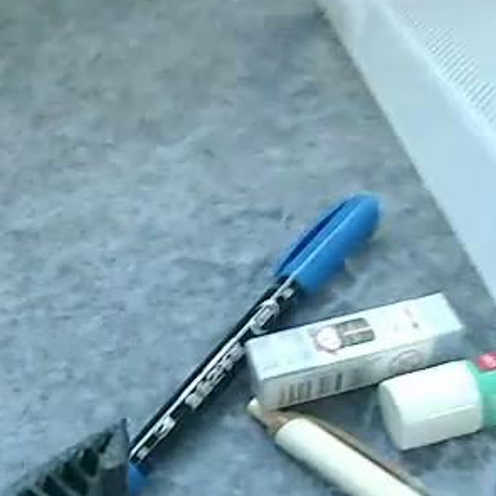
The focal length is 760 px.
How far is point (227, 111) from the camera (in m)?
0.287
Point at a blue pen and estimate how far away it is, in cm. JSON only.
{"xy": [345, 227], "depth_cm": 24.3}
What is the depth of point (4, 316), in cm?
25.5
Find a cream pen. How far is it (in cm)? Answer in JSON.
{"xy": [327, 449], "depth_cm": 21.4}
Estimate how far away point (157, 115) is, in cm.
29.1
